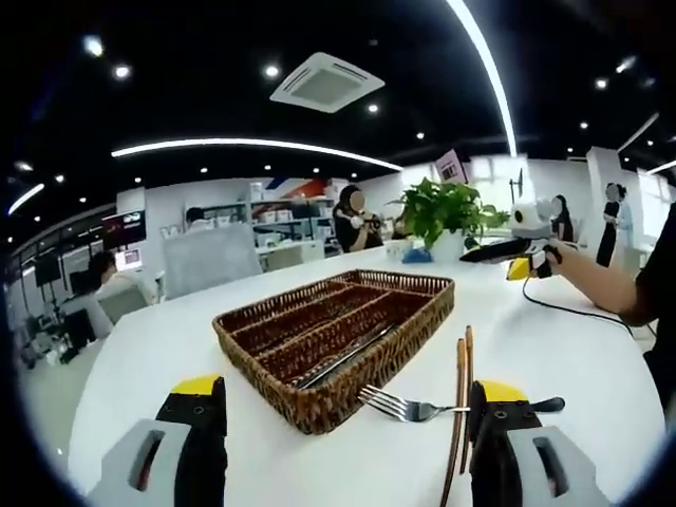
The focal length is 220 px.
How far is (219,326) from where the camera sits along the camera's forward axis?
0.864 ft

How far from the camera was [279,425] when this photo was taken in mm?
159

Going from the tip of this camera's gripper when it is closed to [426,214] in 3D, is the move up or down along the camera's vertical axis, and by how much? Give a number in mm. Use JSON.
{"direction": "up", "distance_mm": 252}

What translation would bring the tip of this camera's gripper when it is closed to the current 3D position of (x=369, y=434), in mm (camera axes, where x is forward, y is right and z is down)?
(20, 17, 77)

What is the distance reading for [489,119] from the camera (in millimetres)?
2510

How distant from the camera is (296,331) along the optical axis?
0.325 meters

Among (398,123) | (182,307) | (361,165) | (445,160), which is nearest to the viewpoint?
(182,307)

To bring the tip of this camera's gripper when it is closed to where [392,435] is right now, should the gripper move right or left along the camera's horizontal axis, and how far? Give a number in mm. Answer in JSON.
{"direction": "right", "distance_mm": 35}

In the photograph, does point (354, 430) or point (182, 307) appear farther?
point (182, 307)

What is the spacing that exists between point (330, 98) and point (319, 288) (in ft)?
8.067

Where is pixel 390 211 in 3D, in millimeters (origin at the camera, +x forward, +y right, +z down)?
(5130, 943, -1491)

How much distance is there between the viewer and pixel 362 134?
344.1 cm

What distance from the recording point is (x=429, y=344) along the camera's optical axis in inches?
10.71

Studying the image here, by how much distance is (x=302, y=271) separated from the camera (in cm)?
88.1

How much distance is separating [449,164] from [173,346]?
2264mm

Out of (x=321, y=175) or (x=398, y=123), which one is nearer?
(x=398, y=123)

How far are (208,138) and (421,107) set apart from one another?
10.604 ft

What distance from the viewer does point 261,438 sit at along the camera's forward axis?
0.460 ft

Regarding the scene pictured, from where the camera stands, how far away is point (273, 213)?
392.9 centimetres

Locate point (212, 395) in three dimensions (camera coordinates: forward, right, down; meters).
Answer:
(0.074, -0.061, 0.053)

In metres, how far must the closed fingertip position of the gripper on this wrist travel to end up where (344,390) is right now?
0.060

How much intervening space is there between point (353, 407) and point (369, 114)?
141.84 inches

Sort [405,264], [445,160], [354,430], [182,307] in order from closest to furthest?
[354,430] → [182,307] → [405,264] → [445,160]

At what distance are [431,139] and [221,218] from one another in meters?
4.412

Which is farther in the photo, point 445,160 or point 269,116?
point 269,116

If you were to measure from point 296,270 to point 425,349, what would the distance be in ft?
2.408

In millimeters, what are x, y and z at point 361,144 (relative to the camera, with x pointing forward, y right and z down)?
(3848, 217, -2550)
